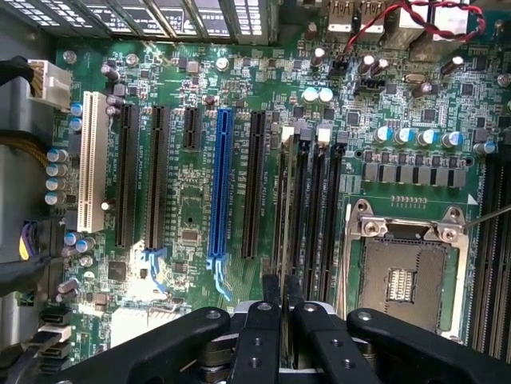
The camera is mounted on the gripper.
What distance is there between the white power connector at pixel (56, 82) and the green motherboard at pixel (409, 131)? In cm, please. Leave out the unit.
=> 20.9
